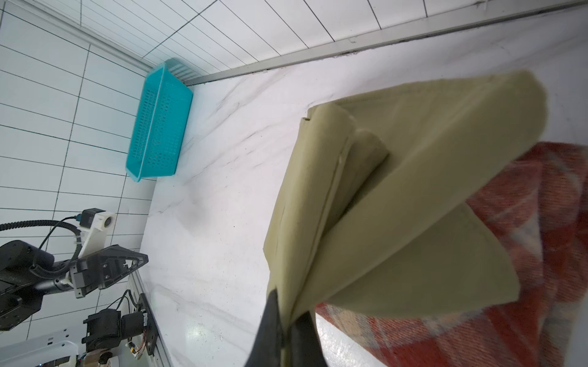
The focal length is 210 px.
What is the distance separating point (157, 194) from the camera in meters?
0.760

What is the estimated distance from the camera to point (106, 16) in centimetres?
50.6

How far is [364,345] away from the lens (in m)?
0.204

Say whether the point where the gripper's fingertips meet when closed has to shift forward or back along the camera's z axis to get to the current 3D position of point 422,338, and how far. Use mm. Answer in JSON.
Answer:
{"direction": "forward", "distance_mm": 72}

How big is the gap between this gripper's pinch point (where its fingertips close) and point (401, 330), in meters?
0.145

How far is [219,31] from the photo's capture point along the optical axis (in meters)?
0.412

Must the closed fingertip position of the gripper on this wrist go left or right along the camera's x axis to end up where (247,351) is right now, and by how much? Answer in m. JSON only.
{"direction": "left", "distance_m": 0.067}

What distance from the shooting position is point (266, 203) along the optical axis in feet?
1.224

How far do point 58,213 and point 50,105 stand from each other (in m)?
0.325

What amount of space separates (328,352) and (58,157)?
3.022ft

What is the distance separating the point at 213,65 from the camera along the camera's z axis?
1.883ft

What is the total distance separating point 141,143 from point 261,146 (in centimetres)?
61.6

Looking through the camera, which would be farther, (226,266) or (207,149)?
(207,149)

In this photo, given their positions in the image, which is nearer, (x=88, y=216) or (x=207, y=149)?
(x=88, y=216)

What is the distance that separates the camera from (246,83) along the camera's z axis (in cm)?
48.1

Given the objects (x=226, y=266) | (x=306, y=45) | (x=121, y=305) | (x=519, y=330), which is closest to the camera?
(x=519, y=330)

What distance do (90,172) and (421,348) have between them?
0.982 meters

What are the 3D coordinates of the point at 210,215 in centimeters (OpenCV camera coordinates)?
(-18.2, 7.1, 49.2)

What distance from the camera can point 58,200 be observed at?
0.679 meters

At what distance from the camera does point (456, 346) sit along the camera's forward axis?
153 mm

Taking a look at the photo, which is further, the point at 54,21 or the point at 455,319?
the point at 54,21

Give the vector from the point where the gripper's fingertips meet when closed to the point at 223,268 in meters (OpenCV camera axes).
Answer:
(-0.133, 0.115, 0.332)

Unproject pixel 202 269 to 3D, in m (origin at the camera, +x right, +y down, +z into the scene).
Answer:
(-0.196, 0.187, 0.479)

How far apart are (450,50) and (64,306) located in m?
1.255

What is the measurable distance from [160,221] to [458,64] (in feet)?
2.671

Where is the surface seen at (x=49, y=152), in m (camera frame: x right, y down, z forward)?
(-0.742, -0.091, 0.642)

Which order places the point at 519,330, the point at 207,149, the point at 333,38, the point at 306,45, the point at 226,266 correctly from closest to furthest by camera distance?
the point at 519,330 < the point at 333,38 < the point at 306,45 < the point at 226,266 < the point at 207,149
